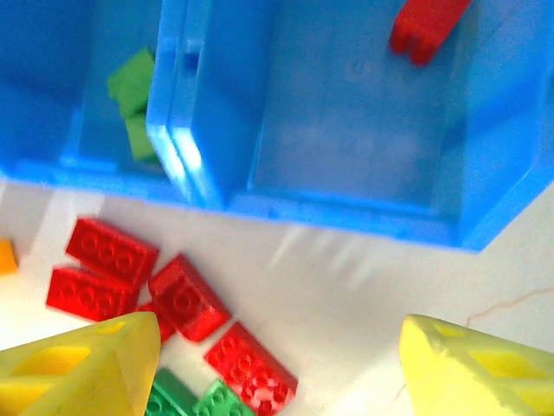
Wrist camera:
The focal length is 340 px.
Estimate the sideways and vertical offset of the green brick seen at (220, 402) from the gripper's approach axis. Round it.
left 4 centimeters, down 15 centimeters
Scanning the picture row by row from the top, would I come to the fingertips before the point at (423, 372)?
yes
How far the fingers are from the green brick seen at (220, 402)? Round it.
roughly 18 centimeters
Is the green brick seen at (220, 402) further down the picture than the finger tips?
yes
